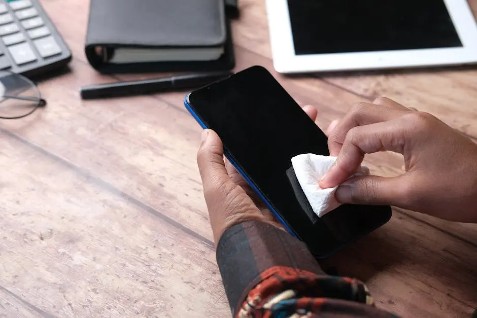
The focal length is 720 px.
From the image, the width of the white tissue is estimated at 5 cm.
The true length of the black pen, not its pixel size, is 13 cm.
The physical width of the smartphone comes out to 7 cm.
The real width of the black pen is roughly 1 cm.
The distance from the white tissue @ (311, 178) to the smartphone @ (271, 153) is 4 cm.
